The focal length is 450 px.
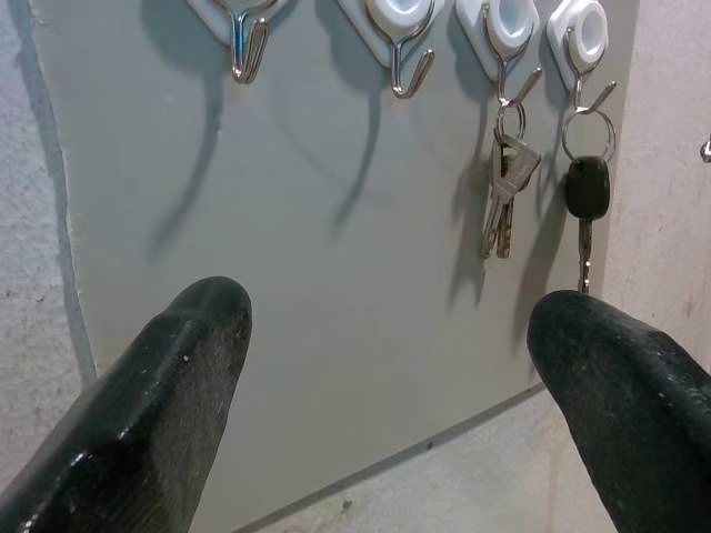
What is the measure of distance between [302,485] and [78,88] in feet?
0.549

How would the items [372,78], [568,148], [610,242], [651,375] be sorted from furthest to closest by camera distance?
1. [610,242]
2. [568,148]
3. [372,78]
4. [651,375]

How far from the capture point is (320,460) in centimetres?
19.4

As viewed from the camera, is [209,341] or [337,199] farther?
[337,199]

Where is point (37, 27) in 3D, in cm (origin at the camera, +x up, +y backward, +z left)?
(6.1, -11.6, 8.4)

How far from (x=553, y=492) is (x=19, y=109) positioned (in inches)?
14.56

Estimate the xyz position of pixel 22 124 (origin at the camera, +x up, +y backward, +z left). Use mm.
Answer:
(36, -118, 90)

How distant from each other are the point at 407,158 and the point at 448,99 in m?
0.033

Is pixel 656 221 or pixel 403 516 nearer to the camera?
pixel 403 516

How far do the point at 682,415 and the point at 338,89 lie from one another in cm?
14.3

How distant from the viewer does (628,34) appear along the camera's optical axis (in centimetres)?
26.0

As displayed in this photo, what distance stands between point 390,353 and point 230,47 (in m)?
0.136

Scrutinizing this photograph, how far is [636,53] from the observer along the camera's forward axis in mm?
269

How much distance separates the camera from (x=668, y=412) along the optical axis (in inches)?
2.44

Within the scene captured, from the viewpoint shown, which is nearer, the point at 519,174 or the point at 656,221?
the point at 519,174

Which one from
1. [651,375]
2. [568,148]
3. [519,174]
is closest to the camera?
[651,375]

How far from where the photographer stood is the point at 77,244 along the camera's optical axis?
0.424 feet

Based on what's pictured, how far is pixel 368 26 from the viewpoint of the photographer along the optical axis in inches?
6.51

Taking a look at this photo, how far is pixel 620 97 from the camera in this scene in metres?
0.267

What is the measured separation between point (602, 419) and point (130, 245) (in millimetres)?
130

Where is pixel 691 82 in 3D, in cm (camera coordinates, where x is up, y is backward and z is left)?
(12.9, -32.2, -23.4)

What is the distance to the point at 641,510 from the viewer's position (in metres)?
0.068

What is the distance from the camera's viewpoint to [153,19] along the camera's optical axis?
0.128m
